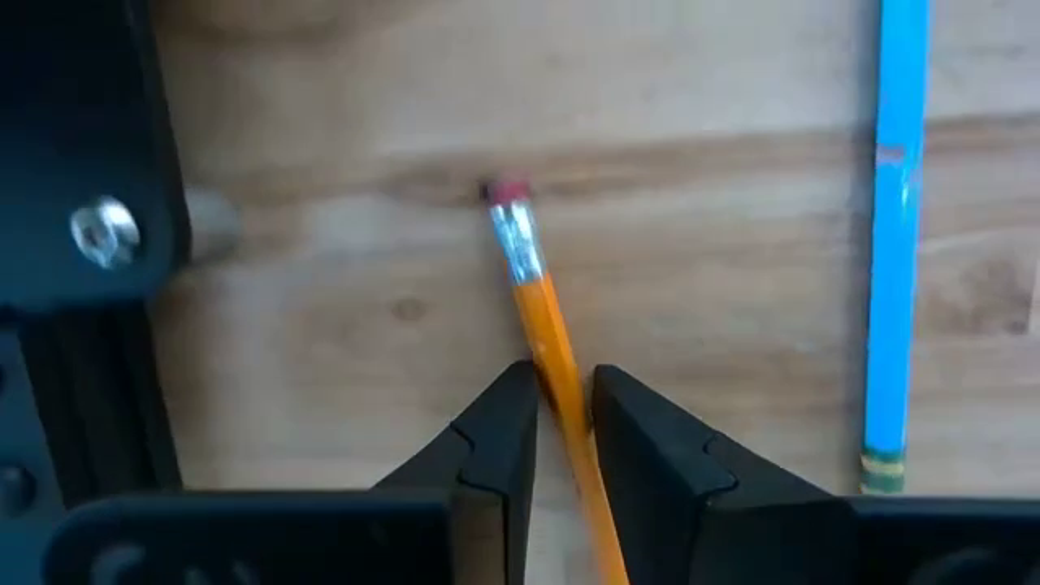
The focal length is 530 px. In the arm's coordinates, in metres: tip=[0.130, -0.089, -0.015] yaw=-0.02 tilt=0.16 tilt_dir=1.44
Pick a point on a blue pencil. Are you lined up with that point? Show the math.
Blue pencil: pixel (892, 244)
Spot straight below the gripper: (572, 389)
Gap right in the picture ~ 0.058 m
Gap up in the picture ~ 0.030 m
Picture right, in the arm's axes = (cos(yaw), sin(yaw)) = (cos(-0.02), sin(-0.02)) = (1.000, -0.020)
Picture up, in the arm's axes = (-sin(yaw), cos(yaw)) = (0.020, 1.000)
Move = gap right * picture right + gap up * picture up = 0.058 * (1.000, -0.020) + 0.030 * (0.020, 1.000) = (0.059, 0.029) m
New position = tip + move = (0.130, -0.089) + (0.059, 0.029) = (0.189, -0.060) m
Length of the move = sqrt(0.059**2 + 0.029**2) = 0.066 m
Lined up (within 0.02 m)? 0.066 >= 0.02, so no
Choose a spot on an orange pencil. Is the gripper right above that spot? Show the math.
Orange pencil: pixel (541, 317)
Spot straight below the gripper: (572, 389)
Gap right in the picture ~ -0.007 m
Gap up in the picture ~ 0.016 m
Picture right, in the arm's axes = (cos(yaw), sin(yaw)) = (cos(-0.02), sin(-0.02)) = (1.000, -0.020)
Picture up, in the arm's axes = (-sin(yaw), cos(yaw)) = (0.020, 1.000)
Move = gap right * picture right + gap up * picture up = -0.007 * (1.000, -0.020) + 0.016 * (0.020, 1.000) = (-0.007, 0.016) m
New position = tip + move = (0.130, -0.089) + (-0.007, 0.016) = (0.123, -0.073) m
Length of the move = sqrt((-0.007)**2 + 0.016**2) = 0.017 m
Lined up (within 0.02 m)? 0.017 < 0.02, so yes
